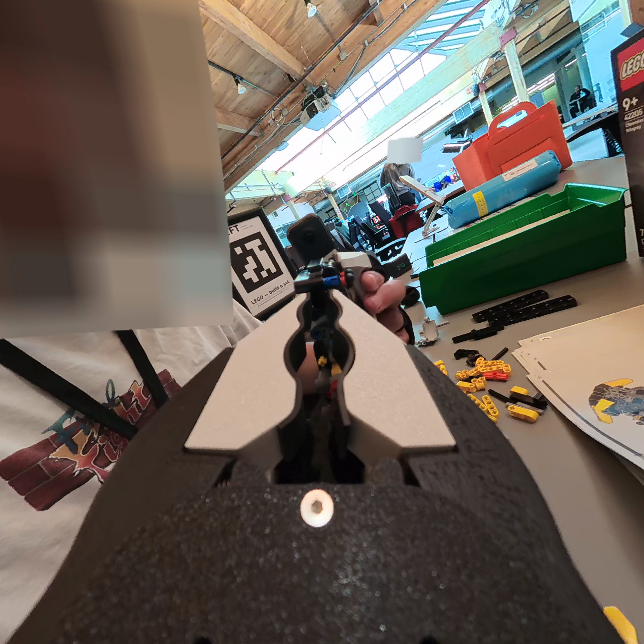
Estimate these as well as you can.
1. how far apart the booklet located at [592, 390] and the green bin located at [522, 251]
0.261 m
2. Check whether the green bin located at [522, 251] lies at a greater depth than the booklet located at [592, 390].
yes
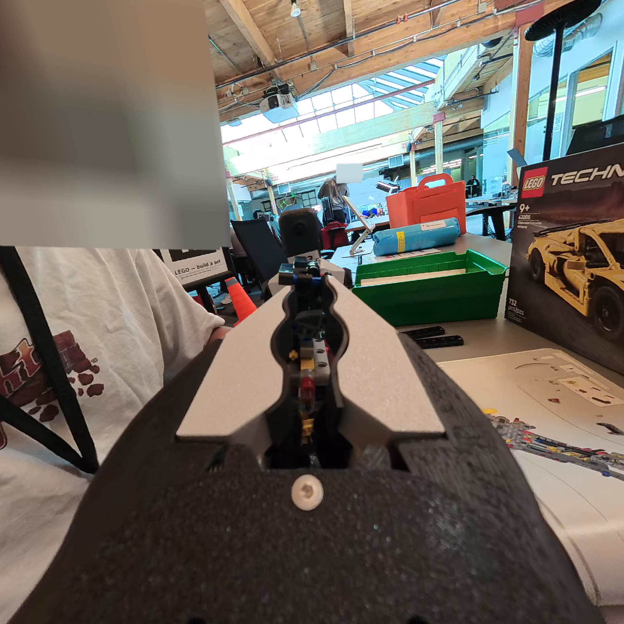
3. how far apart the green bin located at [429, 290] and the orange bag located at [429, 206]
0.996 m
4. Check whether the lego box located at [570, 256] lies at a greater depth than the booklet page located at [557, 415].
yes
